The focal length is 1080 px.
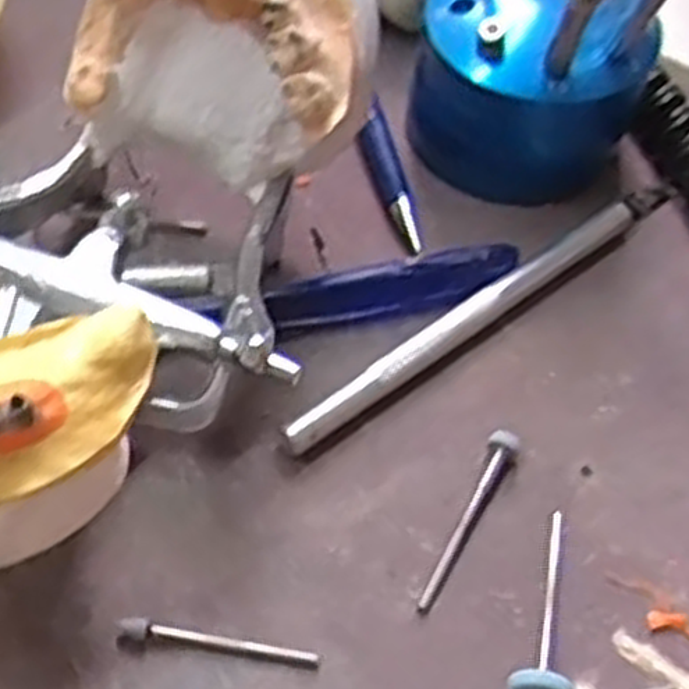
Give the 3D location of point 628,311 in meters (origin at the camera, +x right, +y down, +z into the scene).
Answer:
(0.071, -0.008, 0.293)

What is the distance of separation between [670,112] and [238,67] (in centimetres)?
12.8

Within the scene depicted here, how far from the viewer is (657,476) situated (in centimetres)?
26.2

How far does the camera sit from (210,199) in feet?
0.967

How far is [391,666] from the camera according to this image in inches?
8.95

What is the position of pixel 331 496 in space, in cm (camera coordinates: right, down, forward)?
(-0.3, 3.5, 24.9)

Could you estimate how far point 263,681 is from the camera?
221mm

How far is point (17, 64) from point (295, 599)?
185 mm

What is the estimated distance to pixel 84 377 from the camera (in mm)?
185

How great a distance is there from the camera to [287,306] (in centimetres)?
26.9

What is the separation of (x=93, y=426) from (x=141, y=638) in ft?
0.196

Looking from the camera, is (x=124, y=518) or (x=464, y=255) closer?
(x=124, y=518)

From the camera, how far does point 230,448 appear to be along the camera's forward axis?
25.3 cm

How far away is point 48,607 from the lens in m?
0.224

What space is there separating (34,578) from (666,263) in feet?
0.604

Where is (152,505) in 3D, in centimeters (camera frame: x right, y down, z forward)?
(-4.4, 3.7, 24.0)

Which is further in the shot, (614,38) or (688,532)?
(614,38)

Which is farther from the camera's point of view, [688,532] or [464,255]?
[464,255]

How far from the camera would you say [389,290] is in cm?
27.6

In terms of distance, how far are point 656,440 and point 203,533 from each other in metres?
0.110

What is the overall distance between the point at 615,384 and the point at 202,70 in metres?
0.126
